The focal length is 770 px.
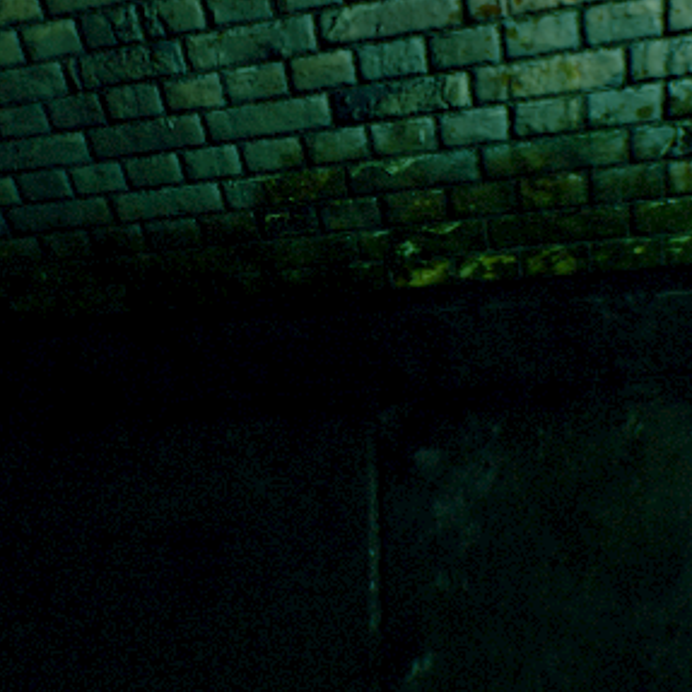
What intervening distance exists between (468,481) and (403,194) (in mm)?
678

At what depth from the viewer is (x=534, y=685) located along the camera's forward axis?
1707 millimetres

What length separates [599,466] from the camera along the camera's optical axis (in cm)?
187

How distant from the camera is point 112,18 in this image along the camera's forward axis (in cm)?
163

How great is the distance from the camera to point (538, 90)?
168 cm

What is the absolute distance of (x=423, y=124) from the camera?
174 centimetres

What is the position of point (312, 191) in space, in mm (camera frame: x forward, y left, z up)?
(1867, 87, 387)

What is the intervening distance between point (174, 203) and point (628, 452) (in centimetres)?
120

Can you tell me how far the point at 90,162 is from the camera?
73.4 inches

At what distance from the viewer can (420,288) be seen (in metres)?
2.00

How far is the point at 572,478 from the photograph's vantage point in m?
1.87

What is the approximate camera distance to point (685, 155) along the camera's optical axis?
5.73 feet

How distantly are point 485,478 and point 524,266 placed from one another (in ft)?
1.66

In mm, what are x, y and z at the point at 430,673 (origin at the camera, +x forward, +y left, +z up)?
(1744, -154, -641)

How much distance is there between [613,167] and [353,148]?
1.90 ft

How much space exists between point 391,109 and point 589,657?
118 cm

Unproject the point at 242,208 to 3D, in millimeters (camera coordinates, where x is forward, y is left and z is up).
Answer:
(1911, 266, 355)

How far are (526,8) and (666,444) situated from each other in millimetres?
997
